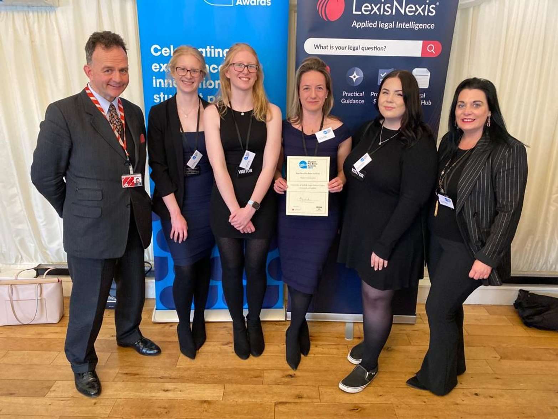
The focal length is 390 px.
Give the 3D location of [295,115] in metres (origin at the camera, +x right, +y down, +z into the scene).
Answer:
(0.09, -0.54, 2.23)

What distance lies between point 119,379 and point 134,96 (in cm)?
194

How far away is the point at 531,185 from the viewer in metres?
3.02

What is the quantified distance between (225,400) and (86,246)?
3.76 ft

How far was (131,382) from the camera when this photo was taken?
2.32 m

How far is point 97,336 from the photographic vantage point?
2.72 m

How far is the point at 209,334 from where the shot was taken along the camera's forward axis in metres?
2.79

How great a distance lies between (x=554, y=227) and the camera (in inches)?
122

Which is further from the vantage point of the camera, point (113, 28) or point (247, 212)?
point (113, 28)

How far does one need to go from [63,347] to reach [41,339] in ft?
0.71

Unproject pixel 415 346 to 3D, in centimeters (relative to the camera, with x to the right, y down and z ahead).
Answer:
(95, 95, 270)

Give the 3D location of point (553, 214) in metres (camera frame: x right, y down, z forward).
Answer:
(2.18, 0.04, 3.07)

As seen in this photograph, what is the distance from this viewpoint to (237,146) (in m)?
2.13

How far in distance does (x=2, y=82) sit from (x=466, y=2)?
131 inches

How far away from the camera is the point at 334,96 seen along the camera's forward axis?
2.50m

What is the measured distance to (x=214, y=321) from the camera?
9.64 feet

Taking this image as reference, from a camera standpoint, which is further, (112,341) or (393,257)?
(112,341)

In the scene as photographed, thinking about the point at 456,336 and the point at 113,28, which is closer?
the point at 456,336

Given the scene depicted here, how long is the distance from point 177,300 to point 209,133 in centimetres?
110

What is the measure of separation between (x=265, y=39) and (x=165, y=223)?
1.32m

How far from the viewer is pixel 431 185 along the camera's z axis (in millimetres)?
1922
